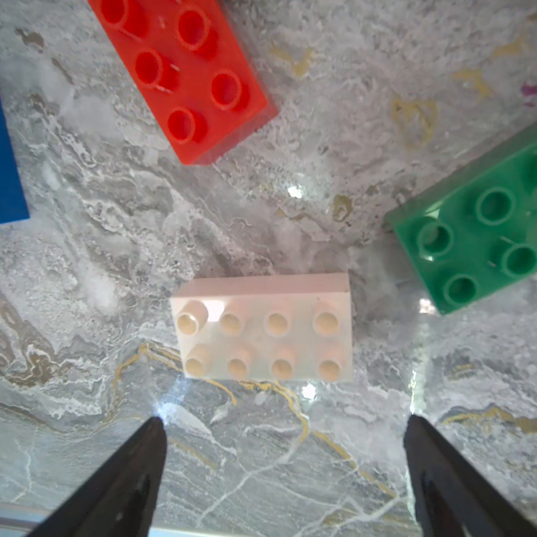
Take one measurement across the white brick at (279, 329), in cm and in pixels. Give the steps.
True size ≈ 6.3 cm
Endpoints: (175, 334), (352, 326)
Size in pixels = √((352 − 175)² + (334 − 326)²) = 177 px
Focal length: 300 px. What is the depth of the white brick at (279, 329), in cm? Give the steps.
Depth = focal length × true size ÷ size in pixels = 300 × 6.3 ÷ 177 = 10.7 cm
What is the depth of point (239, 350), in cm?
10.7
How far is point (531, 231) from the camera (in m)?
0.082
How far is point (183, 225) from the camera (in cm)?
12.0
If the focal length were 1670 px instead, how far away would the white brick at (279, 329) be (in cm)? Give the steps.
Depth = focal length × true size ÷ size in pixels = 1670 × 6.3 ÷ 177 = 59.4 cm
